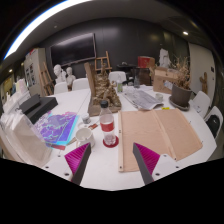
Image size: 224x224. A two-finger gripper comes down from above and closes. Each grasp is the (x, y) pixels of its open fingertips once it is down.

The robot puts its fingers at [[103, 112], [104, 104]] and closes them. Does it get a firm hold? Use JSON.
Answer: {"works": true}

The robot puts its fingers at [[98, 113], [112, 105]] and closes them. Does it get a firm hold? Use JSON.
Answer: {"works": true}

